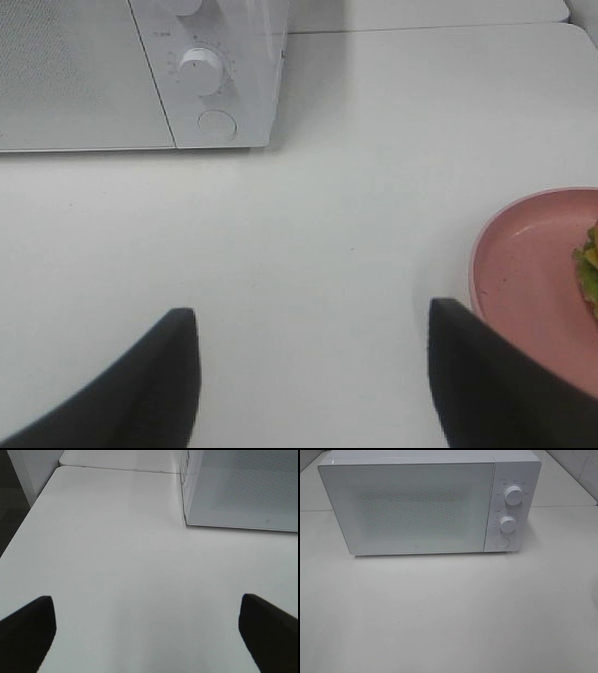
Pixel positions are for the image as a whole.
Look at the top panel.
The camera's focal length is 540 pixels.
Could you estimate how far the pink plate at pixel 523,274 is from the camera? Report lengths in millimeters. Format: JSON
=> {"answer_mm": 418}
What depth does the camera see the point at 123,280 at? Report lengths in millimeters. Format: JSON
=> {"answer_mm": 456}
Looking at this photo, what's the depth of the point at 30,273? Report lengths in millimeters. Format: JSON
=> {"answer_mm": 470}
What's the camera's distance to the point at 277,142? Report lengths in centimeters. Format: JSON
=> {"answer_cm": 55.8}
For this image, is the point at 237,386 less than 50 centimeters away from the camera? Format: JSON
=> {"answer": true}
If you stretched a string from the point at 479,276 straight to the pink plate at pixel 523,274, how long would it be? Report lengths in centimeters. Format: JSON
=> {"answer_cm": 3.7}
